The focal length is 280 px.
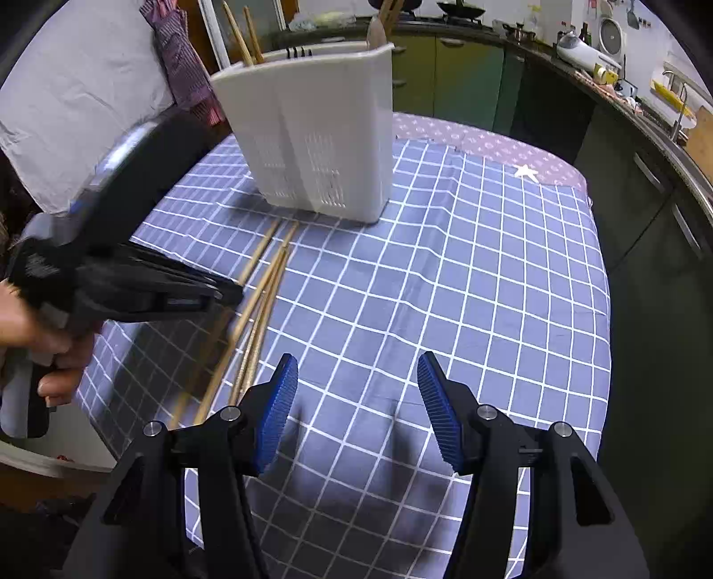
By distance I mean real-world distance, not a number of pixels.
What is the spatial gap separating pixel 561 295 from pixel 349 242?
8.02 inches

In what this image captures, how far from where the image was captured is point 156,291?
0.099 meters

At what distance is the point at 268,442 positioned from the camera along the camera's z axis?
7.4 centimetres

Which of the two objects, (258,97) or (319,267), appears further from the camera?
(319,267)

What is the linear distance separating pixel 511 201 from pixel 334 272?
21.1cm

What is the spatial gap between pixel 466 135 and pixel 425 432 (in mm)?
387

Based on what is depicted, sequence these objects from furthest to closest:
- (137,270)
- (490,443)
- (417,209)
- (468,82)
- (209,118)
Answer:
1. (468,82)
2. (209,118)
3. (417,209)
4. (137,270)
5. (490,443)

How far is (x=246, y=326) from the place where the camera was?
0.702 feet

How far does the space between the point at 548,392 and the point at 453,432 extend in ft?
0.491

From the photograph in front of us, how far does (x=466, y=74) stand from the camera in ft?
3.569

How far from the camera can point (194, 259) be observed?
0.857 ft

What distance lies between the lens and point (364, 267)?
231 millimetres

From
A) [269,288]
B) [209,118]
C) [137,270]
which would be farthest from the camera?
[209,118]

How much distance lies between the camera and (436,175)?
28.4 centimetres

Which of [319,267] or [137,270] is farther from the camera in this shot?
[319,267]

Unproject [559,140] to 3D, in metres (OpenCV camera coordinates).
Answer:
(0.774, -0.582, 0.693)

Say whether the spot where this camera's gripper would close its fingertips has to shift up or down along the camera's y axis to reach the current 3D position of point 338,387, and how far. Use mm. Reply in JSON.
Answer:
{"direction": "down", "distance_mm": 28}

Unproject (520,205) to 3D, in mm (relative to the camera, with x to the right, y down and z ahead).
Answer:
(184, -99, 253)

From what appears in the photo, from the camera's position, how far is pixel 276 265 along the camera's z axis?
0.788ft

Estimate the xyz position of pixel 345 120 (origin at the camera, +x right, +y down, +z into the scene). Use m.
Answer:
(-0.006, -0.118, 0.160)

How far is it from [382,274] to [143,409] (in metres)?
0.254

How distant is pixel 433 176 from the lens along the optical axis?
0.283 m

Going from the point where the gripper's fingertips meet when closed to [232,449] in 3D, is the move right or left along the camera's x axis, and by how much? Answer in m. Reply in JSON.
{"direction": "left", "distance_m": 0.035}

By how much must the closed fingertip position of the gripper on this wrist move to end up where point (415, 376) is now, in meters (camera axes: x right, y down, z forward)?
(0.041, 0.021, 0.053)

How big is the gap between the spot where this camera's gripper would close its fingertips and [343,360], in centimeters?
6.5

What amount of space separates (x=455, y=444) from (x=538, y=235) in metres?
0.250
